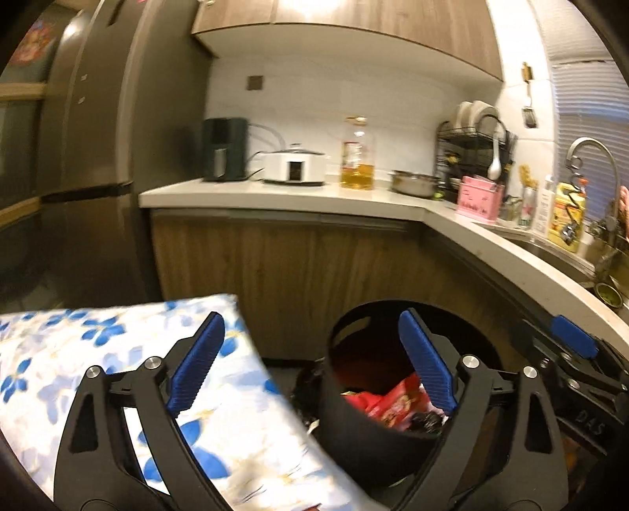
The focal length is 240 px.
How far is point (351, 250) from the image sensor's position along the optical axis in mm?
776

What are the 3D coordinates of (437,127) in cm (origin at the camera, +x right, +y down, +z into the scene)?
(72.3, -71.1, 111.7)

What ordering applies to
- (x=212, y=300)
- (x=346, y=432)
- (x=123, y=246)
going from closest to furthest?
(x=346, y=432) → (x=212, y=300) → (x=123, y=246)

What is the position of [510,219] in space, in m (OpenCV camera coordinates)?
(0.899, -0.139, 0.805)

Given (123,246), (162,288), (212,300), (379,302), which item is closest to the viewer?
(379,302)

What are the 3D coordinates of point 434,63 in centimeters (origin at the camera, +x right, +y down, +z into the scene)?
(61.4, -93.9, 80.6)

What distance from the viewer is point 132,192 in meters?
0.627

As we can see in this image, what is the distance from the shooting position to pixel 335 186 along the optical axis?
1001 millimetres

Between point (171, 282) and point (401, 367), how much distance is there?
0.837 meters

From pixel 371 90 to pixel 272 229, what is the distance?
3.148 ft

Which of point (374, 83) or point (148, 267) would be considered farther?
point (374, 83)

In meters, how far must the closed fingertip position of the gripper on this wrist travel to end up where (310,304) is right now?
0.733

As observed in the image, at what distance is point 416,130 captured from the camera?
112.9 cm

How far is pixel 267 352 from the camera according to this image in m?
0.933

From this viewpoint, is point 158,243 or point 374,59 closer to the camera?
point 158,243

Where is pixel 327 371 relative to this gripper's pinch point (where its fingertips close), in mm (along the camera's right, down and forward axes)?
(15, 80, 77)

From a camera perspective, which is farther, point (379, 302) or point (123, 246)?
point (123, 246)

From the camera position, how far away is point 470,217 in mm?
669

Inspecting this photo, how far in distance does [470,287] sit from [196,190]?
0.874 m

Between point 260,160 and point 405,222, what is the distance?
754 millimetres

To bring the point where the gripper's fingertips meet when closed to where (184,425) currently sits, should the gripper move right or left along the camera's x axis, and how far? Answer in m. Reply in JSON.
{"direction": "left", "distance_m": 0.138}

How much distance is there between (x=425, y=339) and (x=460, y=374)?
0.077ft

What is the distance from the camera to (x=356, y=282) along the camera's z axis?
0.816m

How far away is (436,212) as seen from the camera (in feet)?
2.084

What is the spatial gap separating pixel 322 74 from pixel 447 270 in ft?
3.695

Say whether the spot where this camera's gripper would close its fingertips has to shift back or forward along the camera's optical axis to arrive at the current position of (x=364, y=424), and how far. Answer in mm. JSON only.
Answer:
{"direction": "forward", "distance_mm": 26}

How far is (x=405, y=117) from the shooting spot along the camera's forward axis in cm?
110.4
